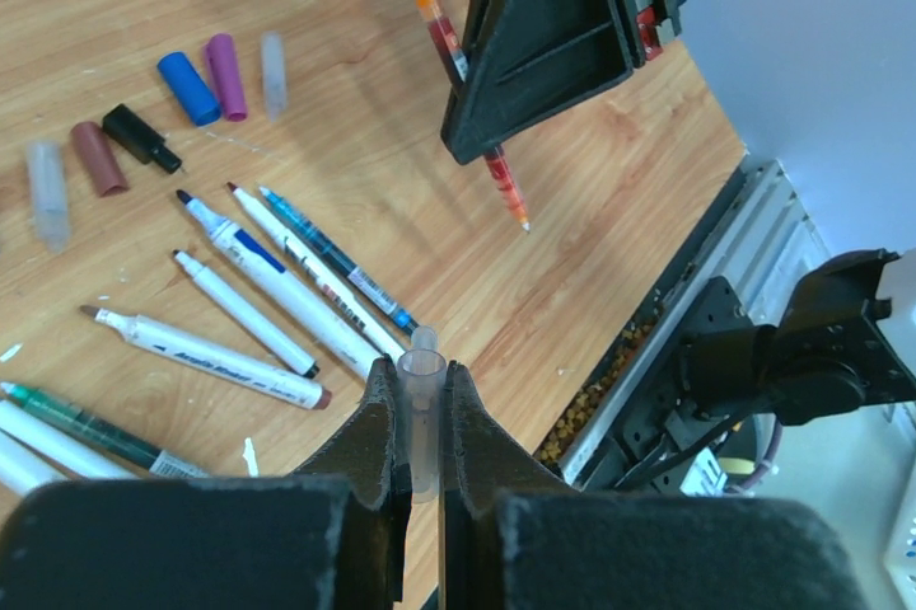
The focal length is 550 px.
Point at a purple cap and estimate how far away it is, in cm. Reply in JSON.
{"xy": [219, 51], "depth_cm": 26.8}
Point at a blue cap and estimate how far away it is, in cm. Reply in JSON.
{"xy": [192, 94], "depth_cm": 25.4}
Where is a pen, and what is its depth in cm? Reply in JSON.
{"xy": [331, 286], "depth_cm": 27.6}
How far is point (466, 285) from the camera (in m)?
0.333
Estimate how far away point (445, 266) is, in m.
0.328
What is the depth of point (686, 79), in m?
0.520
